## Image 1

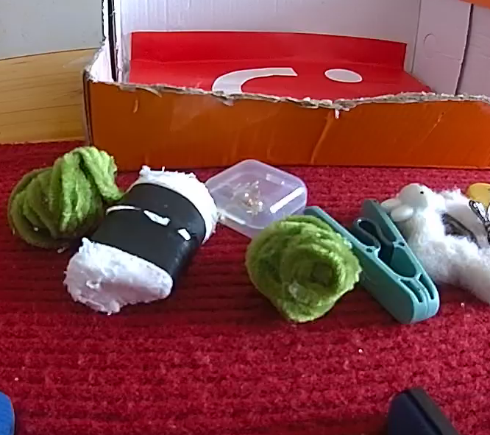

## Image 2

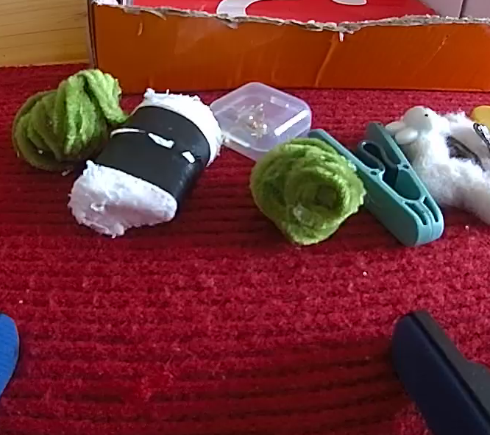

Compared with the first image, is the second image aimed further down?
yes

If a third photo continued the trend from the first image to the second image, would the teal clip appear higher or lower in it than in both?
higher

